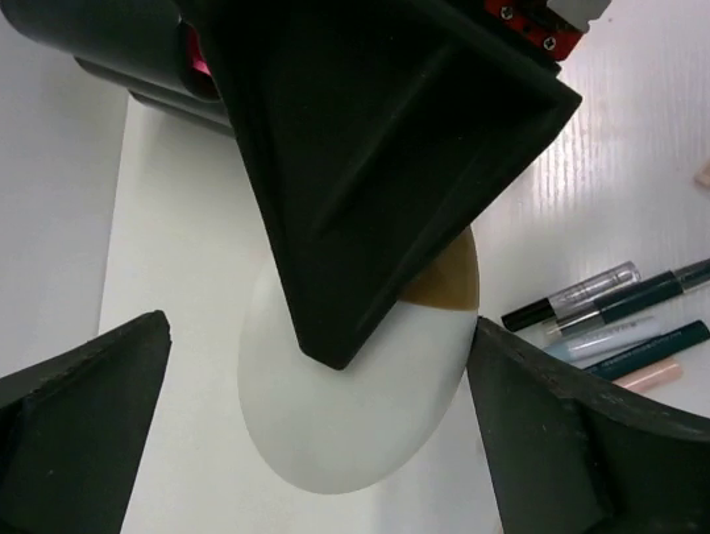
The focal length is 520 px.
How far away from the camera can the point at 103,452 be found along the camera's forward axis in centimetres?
10.9

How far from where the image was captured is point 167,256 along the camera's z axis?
1.600 feet

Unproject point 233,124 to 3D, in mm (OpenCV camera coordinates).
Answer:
(-23, -26, 95)

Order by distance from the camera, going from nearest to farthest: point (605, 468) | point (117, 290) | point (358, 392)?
point (605, 468)
point (358, 392)
point (117, 290)

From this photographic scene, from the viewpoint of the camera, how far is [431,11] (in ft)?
0.27

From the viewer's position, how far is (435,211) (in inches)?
4.26

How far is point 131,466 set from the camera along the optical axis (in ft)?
0.41

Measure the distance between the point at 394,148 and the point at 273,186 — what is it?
26 mm

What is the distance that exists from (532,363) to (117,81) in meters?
0.40

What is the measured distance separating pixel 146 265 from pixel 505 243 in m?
0.33

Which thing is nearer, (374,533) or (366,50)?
(366,50)

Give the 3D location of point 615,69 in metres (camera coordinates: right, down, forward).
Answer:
(0.181, -0.137, 0.360)

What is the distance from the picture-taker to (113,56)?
31.6 cm

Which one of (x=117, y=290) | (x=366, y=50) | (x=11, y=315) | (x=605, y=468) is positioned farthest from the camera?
(x=117, y=290)

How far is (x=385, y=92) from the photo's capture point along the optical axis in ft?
0.32

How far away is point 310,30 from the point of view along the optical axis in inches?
3.62

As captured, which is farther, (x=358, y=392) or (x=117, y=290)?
(x=117, y=290)

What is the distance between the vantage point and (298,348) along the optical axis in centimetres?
13.9

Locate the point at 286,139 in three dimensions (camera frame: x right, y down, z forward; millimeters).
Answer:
(-14, -25, 102)

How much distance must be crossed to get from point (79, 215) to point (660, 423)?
523mm

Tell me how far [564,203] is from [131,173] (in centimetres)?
41.3

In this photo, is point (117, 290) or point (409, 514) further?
point (117, 290)

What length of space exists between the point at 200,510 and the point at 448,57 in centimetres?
44.9
